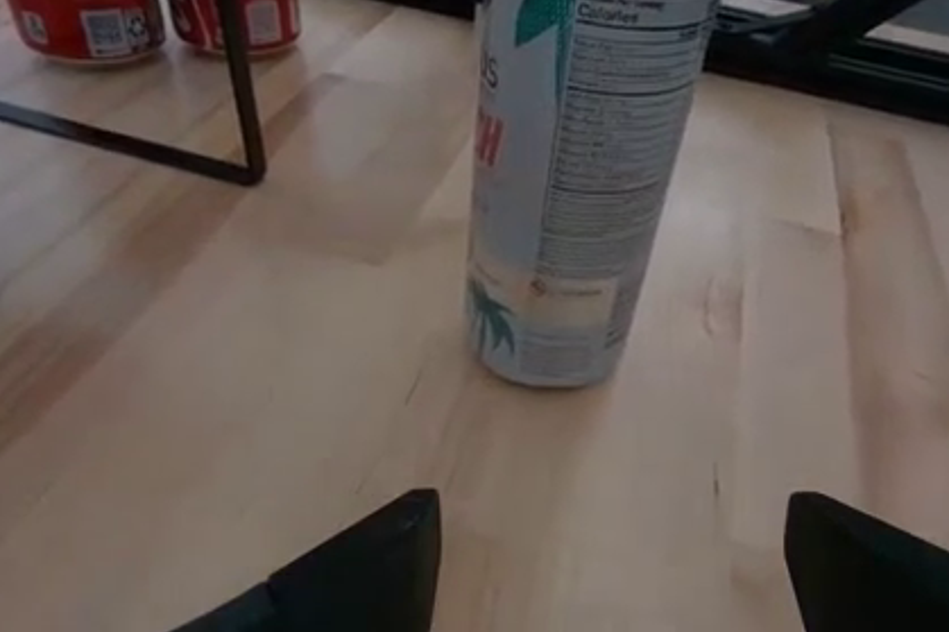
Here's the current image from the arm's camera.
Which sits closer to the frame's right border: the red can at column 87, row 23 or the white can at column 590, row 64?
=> The white can.
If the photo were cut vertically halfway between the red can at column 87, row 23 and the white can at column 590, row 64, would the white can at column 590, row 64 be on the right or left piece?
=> Right.
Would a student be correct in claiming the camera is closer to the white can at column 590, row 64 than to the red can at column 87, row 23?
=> Yes.
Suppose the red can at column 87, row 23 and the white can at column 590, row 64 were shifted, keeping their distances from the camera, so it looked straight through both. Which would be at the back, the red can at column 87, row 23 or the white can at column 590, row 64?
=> The red can.
